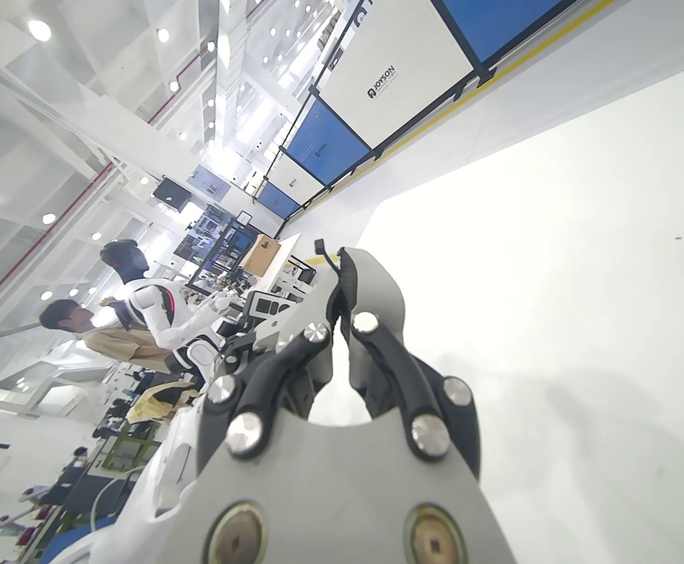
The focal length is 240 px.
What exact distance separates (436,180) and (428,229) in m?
0.146

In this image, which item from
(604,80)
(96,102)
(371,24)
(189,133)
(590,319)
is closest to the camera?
(590,319)

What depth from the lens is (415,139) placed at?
97.95 inches

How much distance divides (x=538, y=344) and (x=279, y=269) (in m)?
1.509

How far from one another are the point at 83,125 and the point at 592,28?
4935 mm

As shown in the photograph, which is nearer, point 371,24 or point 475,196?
point 475,196

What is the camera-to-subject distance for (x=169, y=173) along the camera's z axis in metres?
3.431

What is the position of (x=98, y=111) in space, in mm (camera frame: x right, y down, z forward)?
(-3231, -1897, 2926)

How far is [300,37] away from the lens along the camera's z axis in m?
4.353

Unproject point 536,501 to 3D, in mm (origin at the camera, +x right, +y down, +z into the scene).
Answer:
(139, 186, 186)

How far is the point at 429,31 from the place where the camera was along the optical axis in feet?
6.185

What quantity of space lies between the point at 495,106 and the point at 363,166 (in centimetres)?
192.4

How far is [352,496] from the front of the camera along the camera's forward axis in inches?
1.88

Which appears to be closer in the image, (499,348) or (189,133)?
(499,348)

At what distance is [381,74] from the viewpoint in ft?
7.434

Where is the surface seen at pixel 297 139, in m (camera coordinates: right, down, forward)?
(-0.854, -1.744, 3.296)

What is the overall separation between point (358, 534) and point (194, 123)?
234.48 inches

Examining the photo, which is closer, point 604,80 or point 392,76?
point 604,80

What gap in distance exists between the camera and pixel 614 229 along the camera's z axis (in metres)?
0.232

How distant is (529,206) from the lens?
317 millimetres

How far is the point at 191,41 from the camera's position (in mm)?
3606

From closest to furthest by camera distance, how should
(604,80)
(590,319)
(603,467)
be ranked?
(603,467), (590,319), (604,80)

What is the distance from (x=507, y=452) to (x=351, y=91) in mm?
3037
